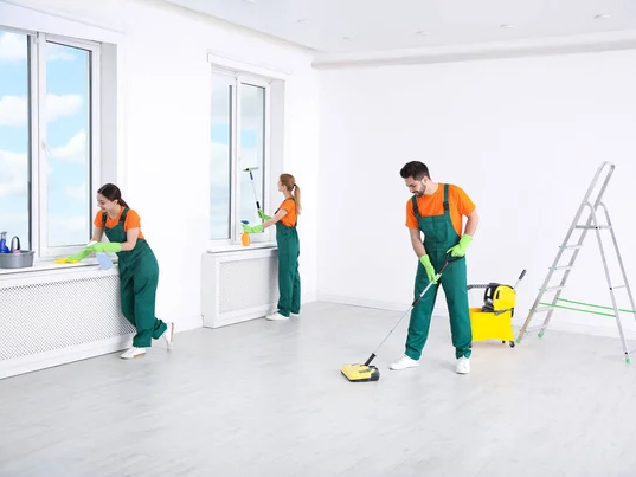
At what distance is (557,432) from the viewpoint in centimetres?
393

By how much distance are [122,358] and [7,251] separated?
3.63 ft

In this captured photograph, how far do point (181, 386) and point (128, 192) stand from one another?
1815mm

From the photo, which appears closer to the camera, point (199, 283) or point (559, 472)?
point (559, 472)

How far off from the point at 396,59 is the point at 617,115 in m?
2.25

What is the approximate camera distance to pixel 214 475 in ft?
10.8

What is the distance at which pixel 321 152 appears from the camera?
8.20 metres

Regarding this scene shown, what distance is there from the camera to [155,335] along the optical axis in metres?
5.56

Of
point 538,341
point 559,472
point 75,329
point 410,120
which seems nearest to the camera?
point 559,472

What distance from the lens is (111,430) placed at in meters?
3.84

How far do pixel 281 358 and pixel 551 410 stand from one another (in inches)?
80.2

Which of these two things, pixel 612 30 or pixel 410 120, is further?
pixel 410 120

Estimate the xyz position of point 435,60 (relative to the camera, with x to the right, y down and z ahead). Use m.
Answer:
(1.17, -1.77, 7.32)

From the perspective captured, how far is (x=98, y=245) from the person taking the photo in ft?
17.1

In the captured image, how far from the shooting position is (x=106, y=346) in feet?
18.0

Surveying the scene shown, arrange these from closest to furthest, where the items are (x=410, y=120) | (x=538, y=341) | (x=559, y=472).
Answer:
(x=559, y=472) → (x=538, y=341) → (x=410, y=120)

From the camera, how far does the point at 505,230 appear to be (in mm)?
7031

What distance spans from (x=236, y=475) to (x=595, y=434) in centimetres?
194

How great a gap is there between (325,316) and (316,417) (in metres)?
3.15

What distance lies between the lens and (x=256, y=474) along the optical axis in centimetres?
330

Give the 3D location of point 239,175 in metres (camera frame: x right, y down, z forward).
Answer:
(-0.78, -0.62, 7.32)

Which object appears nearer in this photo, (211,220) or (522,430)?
(522,430)

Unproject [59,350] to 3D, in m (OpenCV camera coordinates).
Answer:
(-1.80, 0.78, 5.13)
